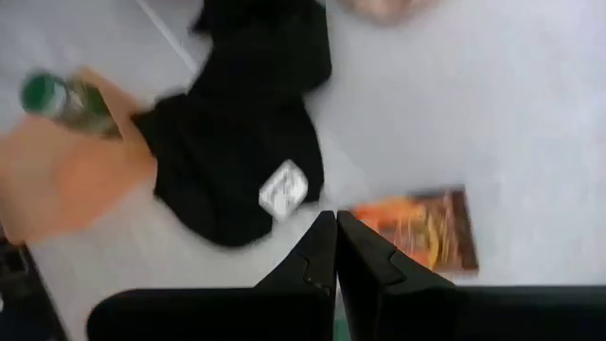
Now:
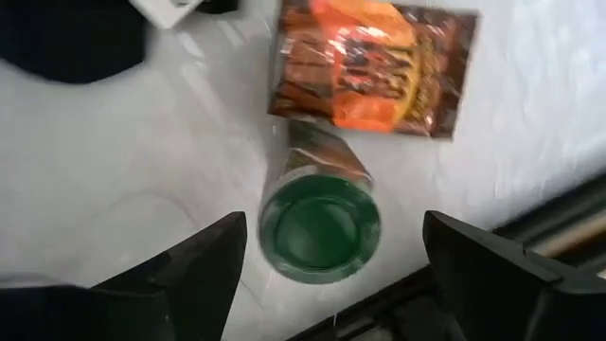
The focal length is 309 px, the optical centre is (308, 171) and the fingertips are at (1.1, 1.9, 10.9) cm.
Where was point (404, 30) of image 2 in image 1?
[417, 209]
